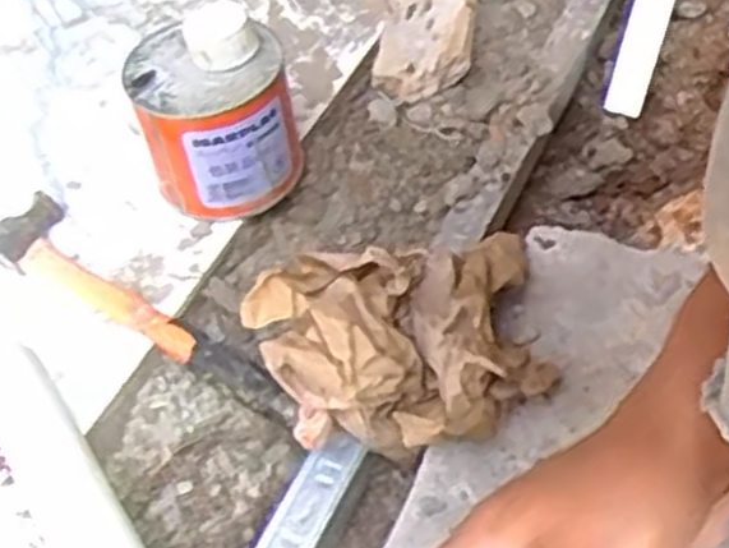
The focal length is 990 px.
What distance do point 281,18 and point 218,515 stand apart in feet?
1.275

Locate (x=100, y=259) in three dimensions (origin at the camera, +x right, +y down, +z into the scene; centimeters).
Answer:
(-16.8, -0.9, 63.3)

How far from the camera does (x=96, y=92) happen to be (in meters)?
0.750

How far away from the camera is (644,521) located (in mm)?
321

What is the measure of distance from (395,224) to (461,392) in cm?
19.5

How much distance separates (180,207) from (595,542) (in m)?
0.403

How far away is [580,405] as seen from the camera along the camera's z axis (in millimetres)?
567

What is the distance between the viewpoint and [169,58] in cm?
62.1

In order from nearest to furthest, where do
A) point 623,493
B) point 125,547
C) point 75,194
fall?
point 623,493 → point 125,547 → point 75,194

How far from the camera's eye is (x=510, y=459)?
21.91 inches

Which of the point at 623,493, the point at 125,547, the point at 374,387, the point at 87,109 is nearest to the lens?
the point at 623,493

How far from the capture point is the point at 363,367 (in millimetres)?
494

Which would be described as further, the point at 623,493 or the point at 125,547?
the point at 125,547

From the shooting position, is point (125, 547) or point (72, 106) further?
point (72, 106)

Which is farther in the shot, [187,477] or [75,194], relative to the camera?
[75,194]

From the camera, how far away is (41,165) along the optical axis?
2.277 feet

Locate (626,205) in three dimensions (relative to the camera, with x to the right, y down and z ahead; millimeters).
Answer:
(200, -53, 751)

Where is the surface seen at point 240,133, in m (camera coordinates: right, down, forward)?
(-0.075, -0.085, 0.598)

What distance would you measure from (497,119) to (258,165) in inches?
7.42

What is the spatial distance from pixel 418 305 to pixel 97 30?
16.32 inches

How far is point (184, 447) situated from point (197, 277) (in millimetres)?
105

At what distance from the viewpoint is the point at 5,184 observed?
26.50 inches

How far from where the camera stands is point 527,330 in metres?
0.601
